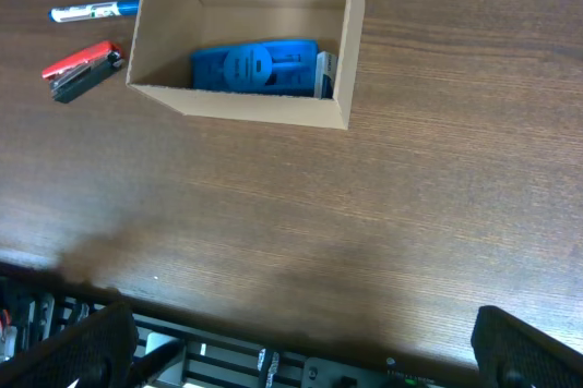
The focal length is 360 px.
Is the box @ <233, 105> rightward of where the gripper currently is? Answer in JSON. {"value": false}
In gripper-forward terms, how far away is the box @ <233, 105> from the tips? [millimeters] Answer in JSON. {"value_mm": 271}
